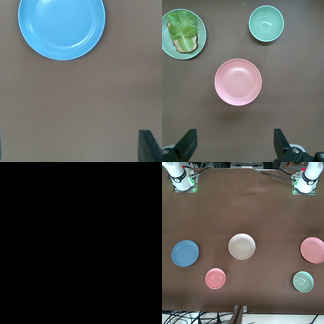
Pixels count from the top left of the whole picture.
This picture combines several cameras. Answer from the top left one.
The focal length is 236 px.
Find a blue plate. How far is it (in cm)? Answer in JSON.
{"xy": [61, 17], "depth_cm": 55.5}
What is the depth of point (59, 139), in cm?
62.2
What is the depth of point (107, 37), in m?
0.568
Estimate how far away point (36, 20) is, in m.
0.556
